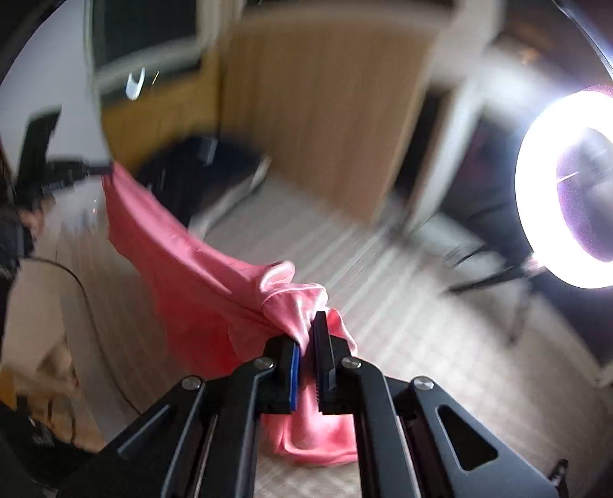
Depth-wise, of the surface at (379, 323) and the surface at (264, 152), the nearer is the surface at (379, 323).
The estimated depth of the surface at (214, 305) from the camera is 13.1 centimetres.
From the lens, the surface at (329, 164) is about 46.4 centimetres away.
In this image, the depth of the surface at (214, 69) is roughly 51.5 centimetres.
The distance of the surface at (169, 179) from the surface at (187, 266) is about 42.1 centimetres.
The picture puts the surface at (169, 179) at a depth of 43.9 centimetres.
